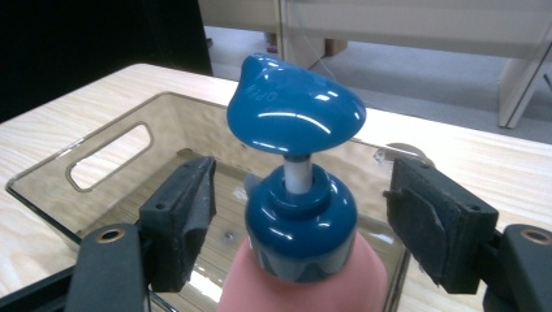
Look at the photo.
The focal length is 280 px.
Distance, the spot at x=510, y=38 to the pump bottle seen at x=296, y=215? 1.53 m
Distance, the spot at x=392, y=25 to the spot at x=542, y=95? 0.98 m
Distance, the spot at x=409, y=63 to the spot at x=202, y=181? 2.22 m
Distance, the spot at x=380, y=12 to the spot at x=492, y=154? 1.26 m
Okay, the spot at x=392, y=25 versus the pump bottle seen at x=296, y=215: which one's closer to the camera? the pump bottle seen at x=296, y=215
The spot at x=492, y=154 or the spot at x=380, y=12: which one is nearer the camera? the spot at x=492, y=154
